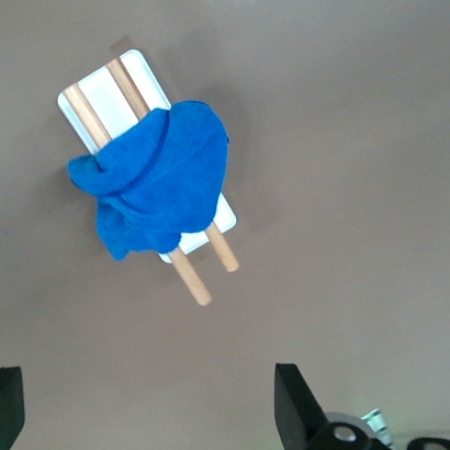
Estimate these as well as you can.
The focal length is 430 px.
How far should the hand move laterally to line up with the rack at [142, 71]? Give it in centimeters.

2.9 centimeters left.

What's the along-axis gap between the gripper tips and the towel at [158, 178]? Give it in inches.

8.2 inches.

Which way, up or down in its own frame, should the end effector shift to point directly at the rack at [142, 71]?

Up.

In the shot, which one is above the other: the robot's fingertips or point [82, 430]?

The robot's fingertips.

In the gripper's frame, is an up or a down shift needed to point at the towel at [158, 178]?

Up.

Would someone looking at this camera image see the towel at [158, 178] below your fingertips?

No.

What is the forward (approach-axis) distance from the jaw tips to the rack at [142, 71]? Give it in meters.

0.318 meters.

